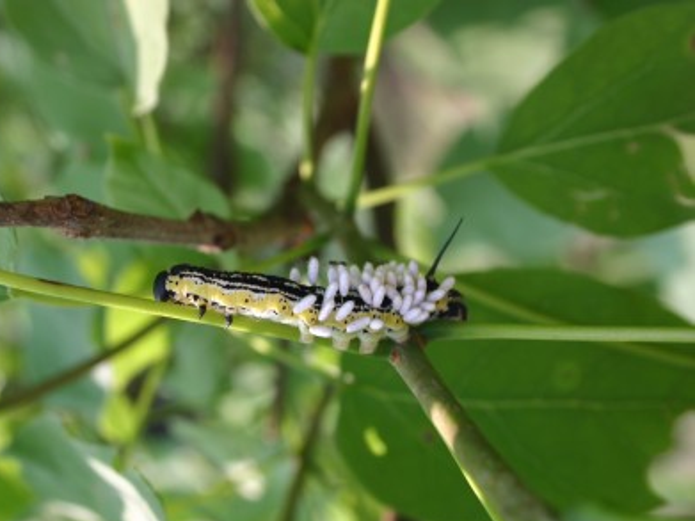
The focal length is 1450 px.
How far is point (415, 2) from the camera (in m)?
0.26
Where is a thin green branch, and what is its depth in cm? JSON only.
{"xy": [68, 288], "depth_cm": 20.9}
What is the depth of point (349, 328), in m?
0.23
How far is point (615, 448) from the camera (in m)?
0.26
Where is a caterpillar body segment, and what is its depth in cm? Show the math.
Position in the image: (327, 303)
Edges: (153, 288), (463, 306)
Apparent size = √((463 - 153)² + (306 - 288)²) = 311 px
Real size ≈ 5.0 cm
Distance from the camera = focal length · real size / apparent size = 1450 · 5.0 / 311 = 23.3 cm
